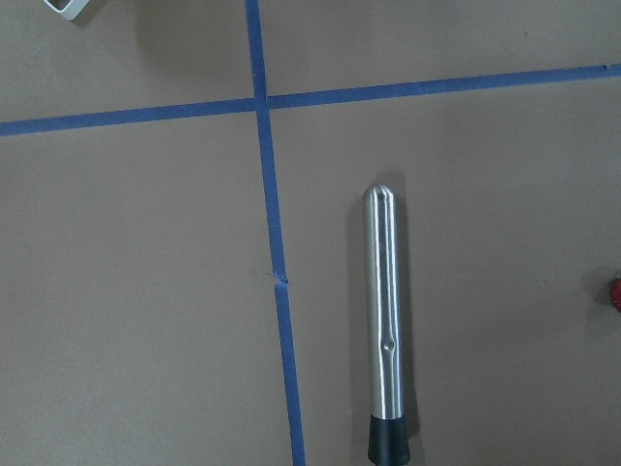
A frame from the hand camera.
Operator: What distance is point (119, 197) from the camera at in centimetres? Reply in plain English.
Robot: Seen from the camera, point (119, 197) lies at a depth of 34.5 centimetres.
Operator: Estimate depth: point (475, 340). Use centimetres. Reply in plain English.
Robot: From the viewpoint of this photo, point (475, 340) is 35.8 centimetres away.
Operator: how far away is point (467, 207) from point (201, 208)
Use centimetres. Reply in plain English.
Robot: distance from point (201, 208) to point (467, 207) is roughly 20.6 centimetres
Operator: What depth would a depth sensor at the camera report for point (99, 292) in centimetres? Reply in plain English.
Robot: The camera is separated from point (99, 292) by 35.0 centimetres.
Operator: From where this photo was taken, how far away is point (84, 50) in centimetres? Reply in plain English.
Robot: The estimated depth of point (84, 50) from the camera is 33.8 centimetres.
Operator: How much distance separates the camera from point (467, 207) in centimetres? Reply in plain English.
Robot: From the viewpoint of this photo, point (467, 207) is 35.1 centimetres away.
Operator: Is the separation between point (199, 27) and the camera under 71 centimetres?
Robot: Yes.
